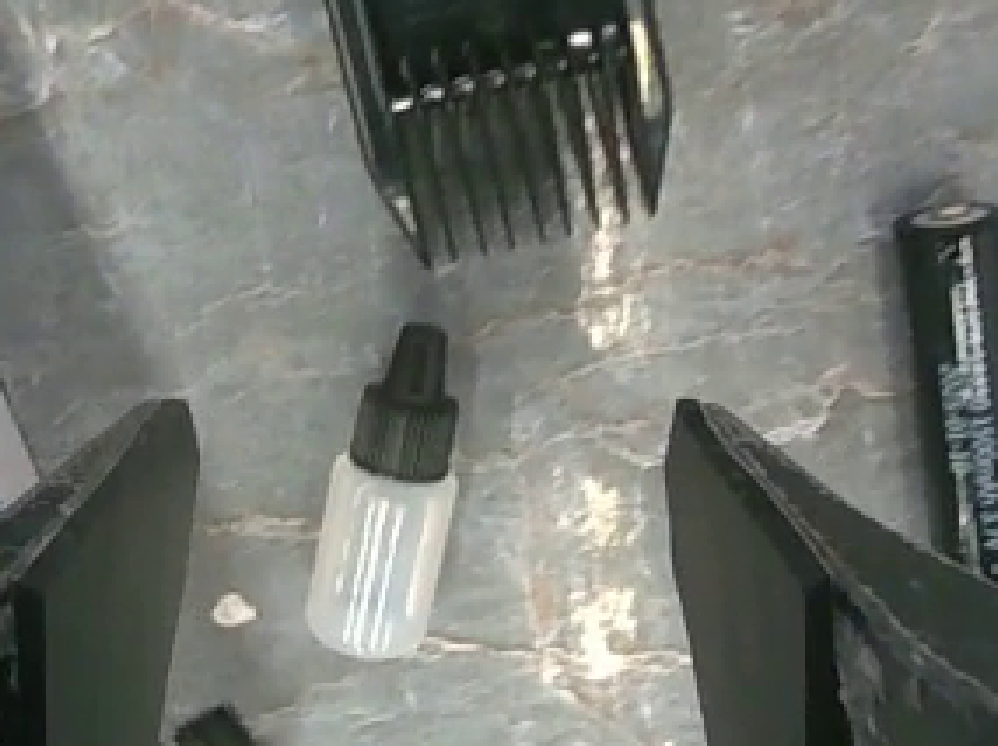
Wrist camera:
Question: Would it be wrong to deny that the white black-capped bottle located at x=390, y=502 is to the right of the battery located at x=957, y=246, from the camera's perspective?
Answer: No.

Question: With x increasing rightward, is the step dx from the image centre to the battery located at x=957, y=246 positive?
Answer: Yes.

